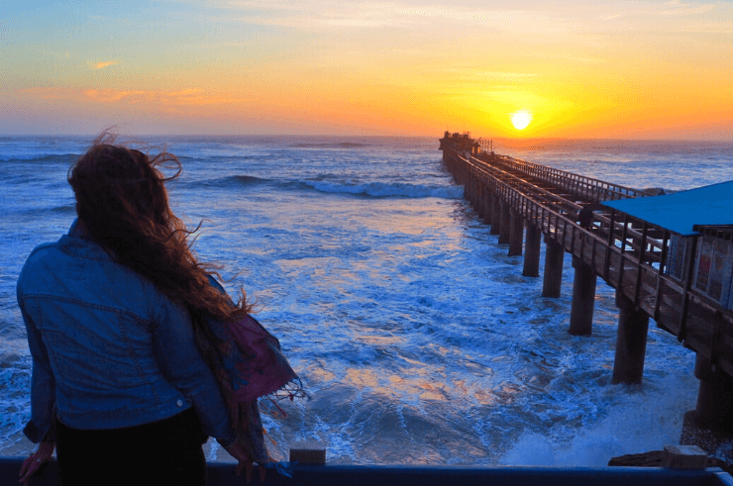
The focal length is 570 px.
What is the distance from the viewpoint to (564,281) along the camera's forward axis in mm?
18578

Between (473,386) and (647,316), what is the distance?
3.12 metres

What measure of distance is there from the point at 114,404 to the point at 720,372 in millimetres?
7537

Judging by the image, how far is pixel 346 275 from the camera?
18.6 meters

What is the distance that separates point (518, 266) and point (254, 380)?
63.4ft

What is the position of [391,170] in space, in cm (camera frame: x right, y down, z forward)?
(343, -982, 7806)

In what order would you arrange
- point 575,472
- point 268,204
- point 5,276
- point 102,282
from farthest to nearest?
point 268,204
point 5,276
point 575,472
point 102,282

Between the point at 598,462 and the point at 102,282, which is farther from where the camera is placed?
the point at 598,462

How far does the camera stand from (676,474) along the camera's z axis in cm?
232

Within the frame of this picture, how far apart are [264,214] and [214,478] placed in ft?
112

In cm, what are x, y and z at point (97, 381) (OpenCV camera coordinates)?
(-83, 43, 177)

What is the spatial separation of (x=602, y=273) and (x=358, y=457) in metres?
5.70

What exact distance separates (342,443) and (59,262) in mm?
7032

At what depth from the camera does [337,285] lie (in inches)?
679

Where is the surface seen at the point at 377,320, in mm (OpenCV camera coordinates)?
(276, 1874, 13938)

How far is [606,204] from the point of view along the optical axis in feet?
33.0

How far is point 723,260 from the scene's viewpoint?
7594mm

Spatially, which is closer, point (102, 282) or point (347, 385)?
point (102, 282)

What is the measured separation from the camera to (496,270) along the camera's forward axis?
64.5ft

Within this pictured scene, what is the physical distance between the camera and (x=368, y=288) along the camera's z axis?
1695cm

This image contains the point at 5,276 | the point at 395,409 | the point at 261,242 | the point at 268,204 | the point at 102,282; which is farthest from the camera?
the point at 268,204

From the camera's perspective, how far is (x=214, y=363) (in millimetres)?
1917
